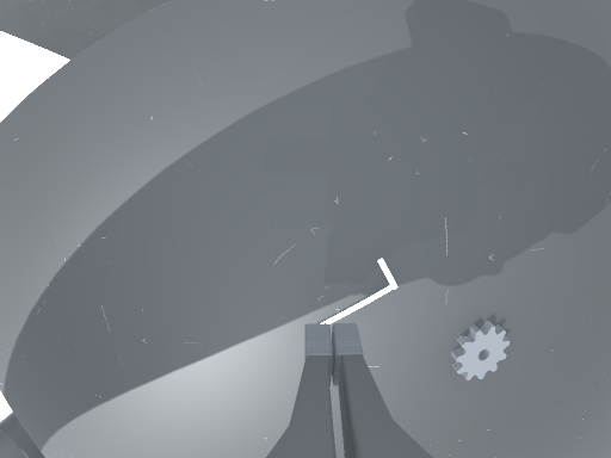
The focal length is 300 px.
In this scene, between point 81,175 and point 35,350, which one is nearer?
point 81,175

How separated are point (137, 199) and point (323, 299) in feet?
0.376

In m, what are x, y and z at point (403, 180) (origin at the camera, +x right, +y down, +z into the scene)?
(0.048, -0.024, 0.139)

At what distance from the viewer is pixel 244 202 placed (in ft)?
0.472

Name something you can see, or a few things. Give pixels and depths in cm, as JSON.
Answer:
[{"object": "hex key", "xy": [370, 298], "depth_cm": 14.5}, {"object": "gear", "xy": [476, 344], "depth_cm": 14.1}]

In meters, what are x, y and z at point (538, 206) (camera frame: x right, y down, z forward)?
(0.135, -0.013, 0.136)

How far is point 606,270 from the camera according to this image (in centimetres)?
13.8

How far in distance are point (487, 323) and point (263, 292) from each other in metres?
0.129

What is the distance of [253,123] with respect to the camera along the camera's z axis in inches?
5.44

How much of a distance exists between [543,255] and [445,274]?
71mm

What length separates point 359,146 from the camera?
0.137m

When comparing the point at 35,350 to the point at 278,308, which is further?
the point at 35,350

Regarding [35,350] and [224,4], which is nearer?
[224,4]

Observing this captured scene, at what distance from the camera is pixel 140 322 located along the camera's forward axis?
0.158 metres

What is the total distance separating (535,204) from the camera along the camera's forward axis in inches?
5.36

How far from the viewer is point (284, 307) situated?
5.94 inches

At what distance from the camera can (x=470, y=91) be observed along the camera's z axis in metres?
0.130
